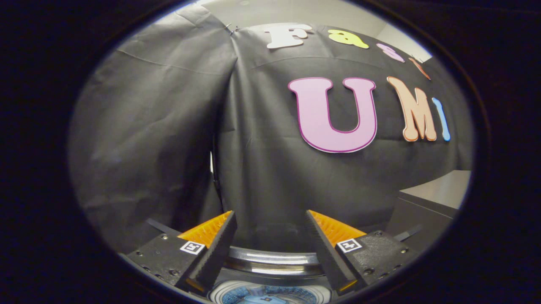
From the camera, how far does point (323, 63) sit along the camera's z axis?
1.211 ft

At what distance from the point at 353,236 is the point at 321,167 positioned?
33.6 centimetres

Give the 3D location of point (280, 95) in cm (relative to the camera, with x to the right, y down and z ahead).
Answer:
(1.9, -24.2, 42.4)

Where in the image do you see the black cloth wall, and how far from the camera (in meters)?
[168,126], 0.238 meters

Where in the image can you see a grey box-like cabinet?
(431,198)

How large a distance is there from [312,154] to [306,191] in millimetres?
134

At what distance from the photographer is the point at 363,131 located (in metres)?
0.360

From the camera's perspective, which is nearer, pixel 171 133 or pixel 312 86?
pixel 171 133

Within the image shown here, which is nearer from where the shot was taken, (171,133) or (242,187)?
(171,133)

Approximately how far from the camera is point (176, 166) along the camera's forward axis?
0.858ft

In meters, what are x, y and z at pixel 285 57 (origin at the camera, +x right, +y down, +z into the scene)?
(0.045, -0.455, 0.404)

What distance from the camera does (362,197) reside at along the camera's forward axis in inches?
14.51

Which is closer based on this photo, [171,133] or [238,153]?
[171,133]

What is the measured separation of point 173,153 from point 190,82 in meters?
0.235

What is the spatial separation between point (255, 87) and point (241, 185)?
394 millimetres

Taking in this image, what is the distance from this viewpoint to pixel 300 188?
41.7 centimetres

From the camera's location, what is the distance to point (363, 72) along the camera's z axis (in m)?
0.330

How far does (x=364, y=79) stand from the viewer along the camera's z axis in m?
0.327

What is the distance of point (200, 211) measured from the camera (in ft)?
1.099
